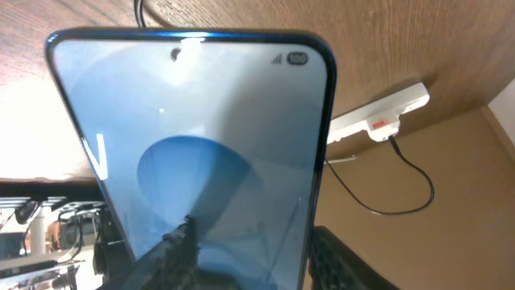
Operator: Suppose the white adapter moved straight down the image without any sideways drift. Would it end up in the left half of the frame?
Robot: no
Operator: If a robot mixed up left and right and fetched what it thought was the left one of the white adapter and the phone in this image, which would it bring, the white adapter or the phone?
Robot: the white adapter
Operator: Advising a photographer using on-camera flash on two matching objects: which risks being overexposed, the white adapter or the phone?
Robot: the phone
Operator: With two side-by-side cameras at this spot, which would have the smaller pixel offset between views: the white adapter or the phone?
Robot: the white adapter
